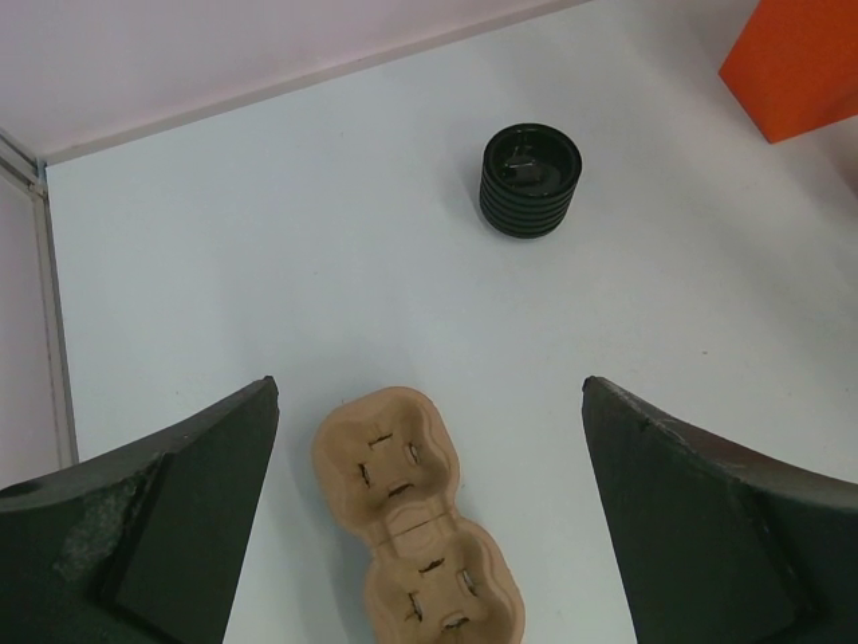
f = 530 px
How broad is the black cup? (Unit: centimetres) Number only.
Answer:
8.5
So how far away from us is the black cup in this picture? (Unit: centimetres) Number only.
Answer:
50.4
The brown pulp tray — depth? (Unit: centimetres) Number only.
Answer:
40.5
